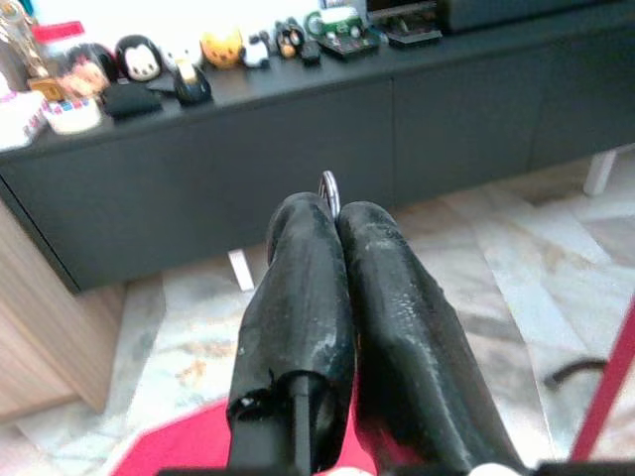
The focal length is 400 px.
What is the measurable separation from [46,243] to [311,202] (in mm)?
925

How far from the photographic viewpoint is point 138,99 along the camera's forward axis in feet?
2.62

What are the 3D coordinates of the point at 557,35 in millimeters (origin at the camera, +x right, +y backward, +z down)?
(514, -838, -419)

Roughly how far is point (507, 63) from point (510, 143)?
0.647 ft

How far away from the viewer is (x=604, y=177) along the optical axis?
121.7 cm

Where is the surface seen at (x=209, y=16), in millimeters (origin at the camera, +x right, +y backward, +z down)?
(-275, -1038, -565)

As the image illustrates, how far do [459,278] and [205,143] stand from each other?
732 mm

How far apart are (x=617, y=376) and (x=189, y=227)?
0.78 m

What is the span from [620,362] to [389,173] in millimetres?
651

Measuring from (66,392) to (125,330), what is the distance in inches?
10.59

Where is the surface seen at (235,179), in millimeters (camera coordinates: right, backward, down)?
(-171, -859, -113)

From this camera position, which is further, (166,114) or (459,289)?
(459,289)

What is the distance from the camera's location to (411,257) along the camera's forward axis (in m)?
0.07

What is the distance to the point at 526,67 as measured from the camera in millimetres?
862

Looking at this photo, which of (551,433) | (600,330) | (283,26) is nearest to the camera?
(551,433)

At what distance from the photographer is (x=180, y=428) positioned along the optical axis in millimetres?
372

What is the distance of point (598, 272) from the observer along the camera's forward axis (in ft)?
3.32

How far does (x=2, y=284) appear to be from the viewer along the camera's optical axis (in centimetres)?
69.9

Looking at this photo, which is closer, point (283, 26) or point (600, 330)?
point (600, 330)

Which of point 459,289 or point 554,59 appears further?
point 459,289

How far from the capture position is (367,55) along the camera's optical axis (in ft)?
2.93

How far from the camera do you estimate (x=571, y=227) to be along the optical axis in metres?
1.16

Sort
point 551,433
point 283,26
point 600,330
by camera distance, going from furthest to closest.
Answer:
point 283,26, point 600,330, point 551,433
